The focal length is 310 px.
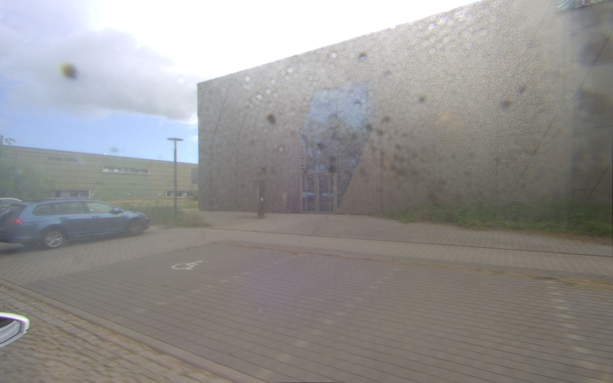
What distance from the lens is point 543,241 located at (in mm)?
8947

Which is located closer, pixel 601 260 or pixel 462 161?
pixel 601 260

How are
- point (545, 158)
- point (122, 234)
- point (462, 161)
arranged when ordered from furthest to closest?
point (462, 161) → point (545, 158) → point (122, 234)

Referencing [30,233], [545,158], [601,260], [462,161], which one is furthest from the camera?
[462,161]

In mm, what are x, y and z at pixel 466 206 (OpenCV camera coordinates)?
(7539, 425, 14767)

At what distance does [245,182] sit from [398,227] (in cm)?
1342

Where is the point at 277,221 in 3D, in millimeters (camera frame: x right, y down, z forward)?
(-1510, 1178, 15912)

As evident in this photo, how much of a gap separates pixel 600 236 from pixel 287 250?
907 cm

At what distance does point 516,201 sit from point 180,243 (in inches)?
553

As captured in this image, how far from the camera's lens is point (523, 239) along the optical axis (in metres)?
9.36

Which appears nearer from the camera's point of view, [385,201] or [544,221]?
[544,221]

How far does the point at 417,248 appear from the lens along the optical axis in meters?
8.48

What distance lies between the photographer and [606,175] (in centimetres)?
1250

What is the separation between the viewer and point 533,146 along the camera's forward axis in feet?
45.1

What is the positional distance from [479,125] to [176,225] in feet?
49.5

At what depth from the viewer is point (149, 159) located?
7794cm

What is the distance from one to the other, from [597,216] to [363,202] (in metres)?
10.0

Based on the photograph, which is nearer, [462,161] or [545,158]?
[545,158]

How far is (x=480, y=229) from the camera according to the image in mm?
11223

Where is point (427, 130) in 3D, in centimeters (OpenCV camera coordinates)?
(617, -332, 1607)

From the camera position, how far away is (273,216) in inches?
740

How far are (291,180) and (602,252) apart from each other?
15537 mm

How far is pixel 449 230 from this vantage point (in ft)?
37.5
